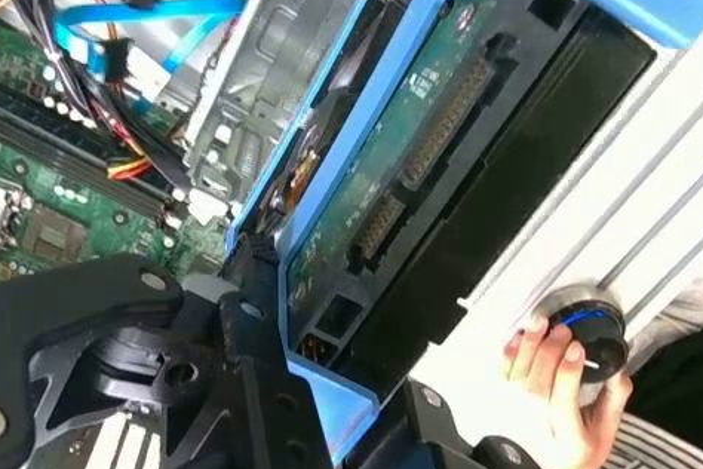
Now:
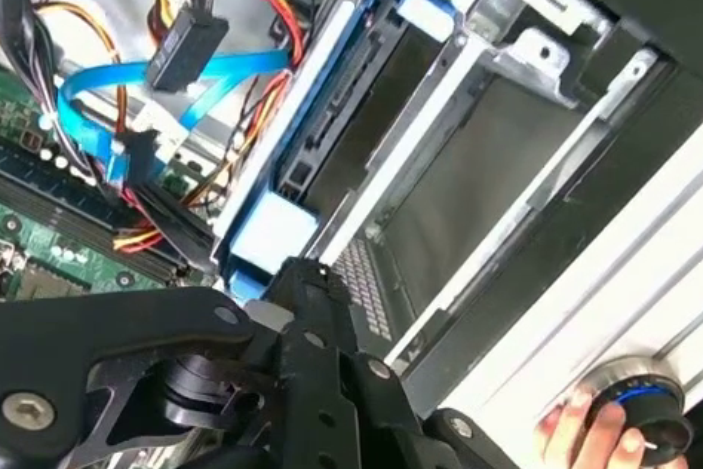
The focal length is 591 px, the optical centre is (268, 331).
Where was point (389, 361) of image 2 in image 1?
hidden
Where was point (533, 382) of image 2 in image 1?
[490, 312]
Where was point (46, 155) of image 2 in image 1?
[49, 102]
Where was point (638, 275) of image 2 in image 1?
[578, 208]
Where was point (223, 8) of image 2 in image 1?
out of view
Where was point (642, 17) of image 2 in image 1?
out of view
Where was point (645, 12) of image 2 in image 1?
out of view
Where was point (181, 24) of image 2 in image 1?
out of view
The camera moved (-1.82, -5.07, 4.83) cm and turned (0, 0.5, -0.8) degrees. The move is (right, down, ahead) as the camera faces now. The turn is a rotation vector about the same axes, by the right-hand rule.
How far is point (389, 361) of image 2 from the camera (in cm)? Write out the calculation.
Same point in image 1: hidden, so can't triangulate
Estimated depth: about 21.9 cm
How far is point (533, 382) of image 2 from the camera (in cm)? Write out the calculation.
Same point in image 1: (490, 312)
Lens distortion: small
Corrected for the turn = (490, 312) rotated by (0, -0.5, 0.8) degrees = (484, 315)
Parallax in y = 315 - 382 = -67 px
Pixels from centre = 315 - 331 = -16 px
Depth = (focal length * move down - pixels from centre * move ahead) / parallax = (591 * (-5.07) - (-16) * 4.83) / (-67) = (-2996.37 - (-77.28)) / (-67) = -2919.09 / (-67) = 43.6 cm
